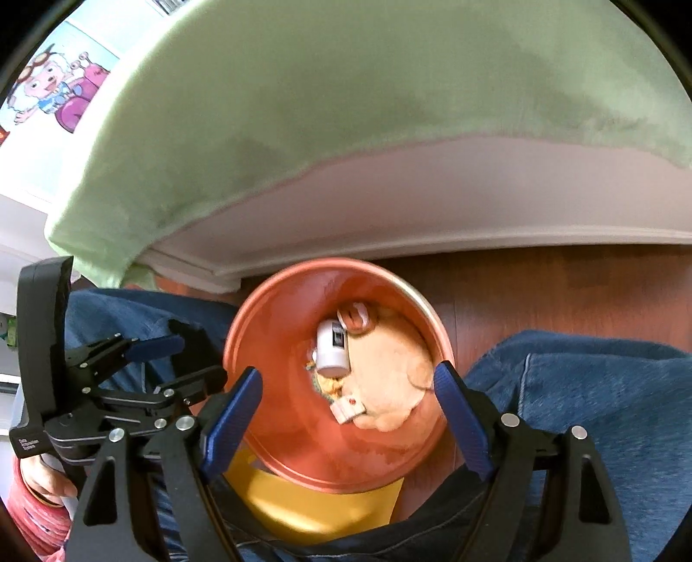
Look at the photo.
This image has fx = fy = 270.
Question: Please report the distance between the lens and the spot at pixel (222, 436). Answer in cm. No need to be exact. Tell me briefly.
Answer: The spot at pixel (222, 436) lies at roughly 7 cm from the camera.

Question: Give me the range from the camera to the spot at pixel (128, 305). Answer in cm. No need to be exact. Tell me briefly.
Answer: Measured from the camera, the spot at pixel (128, 305) is 25 cm away.

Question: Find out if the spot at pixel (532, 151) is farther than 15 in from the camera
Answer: No

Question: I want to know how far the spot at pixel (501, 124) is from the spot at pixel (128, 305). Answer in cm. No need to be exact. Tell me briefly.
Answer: distance from the spot at pixel (501, 124) to the spot at pixel (128, 305) is roughly 43 cm

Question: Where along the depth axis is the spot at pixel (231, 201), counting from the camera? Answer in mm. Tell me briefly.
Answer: From where the picture was taken, the spot at pixel (231, 201) is about 232 mm away.

